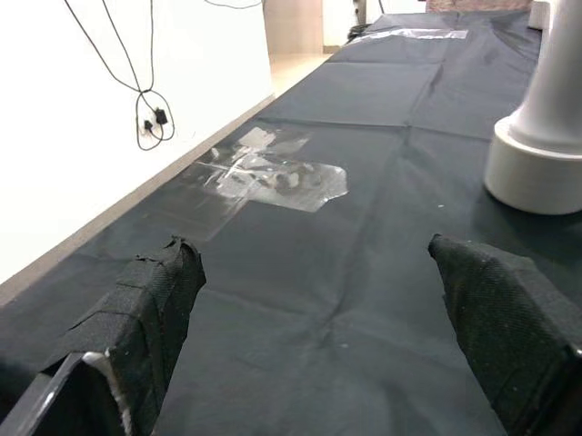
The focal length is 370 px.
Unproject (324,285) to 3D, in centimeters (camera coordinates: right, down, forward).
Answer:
(1.6, 3.7, 21.2)

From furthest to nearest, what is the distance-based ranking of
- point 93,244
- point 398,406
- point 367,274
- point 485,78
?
point 485,78 → point 93,244 → point 367,274 → point 398,406

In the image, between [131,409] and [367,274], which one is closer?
[131,409]

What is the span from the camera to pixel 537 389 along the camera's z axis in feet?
0.214

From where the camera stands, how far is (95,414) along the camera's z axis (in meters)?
0.062

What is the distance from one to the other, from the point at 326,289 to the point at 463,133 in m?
0.216

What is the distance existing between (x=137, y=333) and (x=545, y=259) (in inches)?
8.60

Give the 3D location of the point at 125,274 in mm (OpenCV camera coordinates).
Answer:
(-35, 11, 76)

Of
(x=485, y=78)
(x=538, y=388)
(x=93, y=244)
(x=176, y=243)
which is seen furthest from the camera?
(x=485, y=78)

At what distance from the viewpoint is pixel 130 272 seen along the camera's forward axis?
0.254 feet

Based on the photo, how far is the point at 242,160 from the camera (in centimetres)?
33.8

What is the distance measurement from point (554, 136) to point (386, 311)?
0.141 m

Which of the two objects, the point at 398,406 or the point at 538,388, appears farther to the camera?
the point at 398,406

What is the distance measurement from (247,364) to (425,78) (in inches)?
16.15

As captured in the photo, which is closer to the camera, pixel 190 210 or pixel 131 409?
pixel 131 409

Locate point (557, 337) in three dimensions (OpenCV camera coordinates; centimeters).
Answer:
(4.3, 1.9, 6.1)

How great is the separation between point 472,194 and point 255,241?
0.504ft

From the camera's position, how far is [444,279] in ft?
0.329

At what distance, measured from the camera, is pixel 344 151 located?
1.084 ft

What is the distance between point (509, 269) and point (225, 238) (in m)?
0.199

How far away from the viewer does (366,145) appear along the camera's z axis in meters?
0.334

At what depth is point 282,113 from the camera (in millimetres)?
408

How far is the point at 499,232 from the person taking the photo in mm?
229
